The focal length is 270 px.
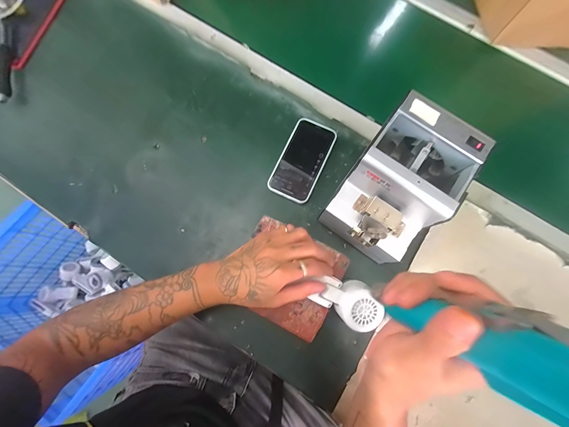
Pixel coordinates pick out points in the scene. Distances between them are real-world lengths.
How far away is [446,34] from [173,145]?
613 millimetres

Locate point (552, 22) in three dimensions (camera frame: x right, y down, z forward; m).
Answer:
(0.520, -0.370, 0.523)

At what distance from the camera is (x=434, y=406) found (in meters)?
0.39

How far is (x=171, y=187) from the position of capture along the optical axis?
0.46 meters

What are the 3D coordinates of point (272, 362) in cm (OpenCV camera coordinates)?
(-1.8, 21.8, 39.5)

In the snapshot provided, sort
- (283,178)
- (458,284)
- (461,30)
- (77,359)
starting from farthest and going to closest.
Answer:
1. (461,30)
2. (283,178)
3. (77,359)
4. (458,284)

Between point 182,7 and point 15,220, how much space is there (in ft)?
2.36

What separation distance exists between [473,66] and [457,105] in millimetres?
84

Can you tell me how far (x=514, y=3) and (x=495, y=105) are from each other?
0.21 m

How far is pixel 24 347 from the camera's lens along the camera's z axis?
0.31 meters

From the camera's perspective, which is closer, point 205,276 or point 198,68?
point 205,276

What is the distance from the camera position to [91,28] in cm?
52.0

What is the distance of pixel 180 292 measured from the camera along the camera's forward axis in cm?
34.0

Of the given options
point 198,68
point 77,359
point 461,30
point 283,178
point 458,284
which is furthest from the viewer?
point 461,30

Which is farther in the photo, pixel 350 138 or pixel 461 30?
pixel 461 30

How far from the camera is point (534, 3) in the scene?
0.48 meters

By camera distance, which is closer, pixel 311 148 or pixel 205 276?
pixel 205 276

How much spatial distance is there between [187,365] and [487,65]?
0.86 m

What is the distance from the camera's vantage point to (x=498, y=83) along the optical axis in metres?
0.60

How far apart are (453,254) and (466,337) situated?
36.3cm

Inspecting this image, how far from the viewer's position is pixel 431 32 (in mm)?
587

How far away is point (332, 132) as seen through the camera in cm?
47.7

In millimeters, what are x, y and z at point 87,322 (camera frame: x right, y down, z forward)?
(-245, 135, 335)
